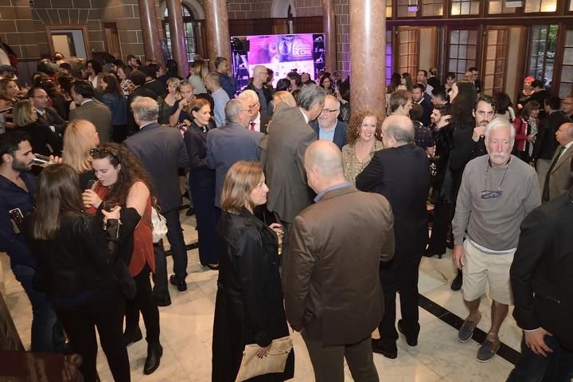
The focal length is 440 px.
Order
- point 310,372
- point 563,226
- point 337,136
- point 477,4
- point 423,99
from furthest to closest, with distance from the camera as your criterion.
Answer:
point 477,4 → point 423,99 → point 337,136 → point 310,372 → point 563,226

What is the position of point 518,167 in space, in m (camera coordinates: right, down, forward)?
(1.37, -0.14, 2.59)

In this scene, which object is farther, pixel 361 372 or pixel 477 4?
pixel 477 4

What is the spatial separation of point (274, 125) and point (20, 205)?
1.87 metres

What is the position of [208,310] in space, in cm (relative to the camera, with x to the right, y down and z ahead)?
(-66, 101, 370)

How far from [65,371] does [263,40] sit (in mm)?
10108

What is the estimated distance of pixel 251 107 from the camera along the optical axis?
417 centimetres

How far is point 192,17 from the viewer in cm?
1571

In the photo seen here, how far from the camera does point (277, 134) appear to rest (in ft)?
11.3

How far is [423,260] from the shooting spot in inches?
169

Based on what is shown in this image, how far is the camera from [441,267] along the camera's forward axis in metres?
4.17

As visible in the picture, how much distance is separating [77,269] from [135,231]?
0.52 metres

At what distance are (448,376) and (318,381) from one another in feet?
3.55

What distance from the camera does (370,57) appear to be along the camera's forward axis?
430cm

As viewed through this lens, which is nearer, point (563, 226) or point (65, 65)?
point (563, 226)

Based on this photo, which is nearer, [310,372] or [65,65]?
[310,372]

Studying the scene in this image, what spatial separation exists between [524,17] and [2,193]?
8.54m

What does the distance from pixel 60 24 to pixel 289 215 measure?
13101mm

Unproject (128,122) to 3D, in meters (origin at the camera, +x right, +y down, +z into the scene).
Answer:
(-2.24, -0.97, 6.25)

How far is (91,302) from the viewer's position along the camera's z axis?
91.3 inches

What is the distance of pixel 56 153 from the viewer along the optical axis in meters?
4.70

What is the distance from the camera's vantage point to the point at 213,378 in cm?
244

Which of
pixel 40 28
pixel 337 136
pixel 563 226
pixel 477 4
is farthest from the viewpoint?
pixel 40 28
